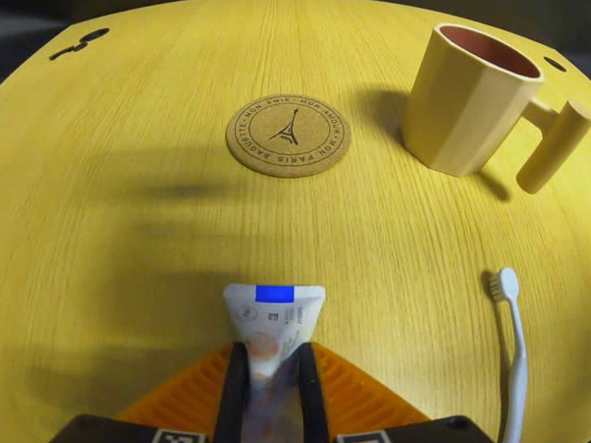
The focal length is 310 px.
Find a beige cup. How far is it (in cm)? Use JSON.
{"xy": [479, 80], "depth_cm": 12.7}
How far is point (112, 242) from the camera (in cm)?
17.6
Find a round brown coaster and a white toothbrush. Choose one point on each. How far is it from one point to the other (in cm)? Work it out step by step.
Round brown coaster: pixel (288, 136), depth ~ 21.7 cm
White toothbrush: pixel (506, 286), depth ~ 14.6 cm
Offset across the image ~ 16.9 cm
Depth offset = 21.7 - 14.6 = 7.1 cm
Straight-line distance = sqrt(offset across the image**2 + depth offset**2) = sqrt(16.9**2 + 7.1**2) = 18.3 cm
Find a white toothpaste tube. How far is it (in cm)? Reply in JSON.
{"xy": [274, 310], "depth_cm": 12.8}
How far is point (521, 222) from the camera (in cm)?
17.9
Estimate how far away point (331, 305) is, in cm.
15.7
